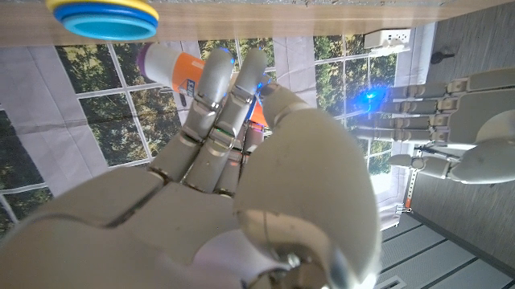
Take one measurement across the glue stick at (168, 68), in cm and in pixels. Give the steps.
Physical size ≈ 2.2 cm
Edge pixels: (162, 83), (175, 51)
Apparent size = √((175 − 162)² + (83 − 51)²) = 35 px
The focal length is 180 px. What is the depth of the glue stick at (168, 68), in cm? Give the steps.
Distance = focal length × physical size ÷ apparent size = 180 × 2.2 ÷ 35 = 11.3 cm
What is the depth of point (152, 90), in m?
0.510
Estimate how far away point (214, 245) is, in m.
0.056
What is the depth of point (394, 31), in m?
0.609
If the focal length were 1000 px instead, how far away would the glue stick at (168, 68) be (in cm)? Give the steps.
Distance = focal length × physical size ÷ apparent size = 1000 × 2.2 ÷ 35 = 62.9 cm
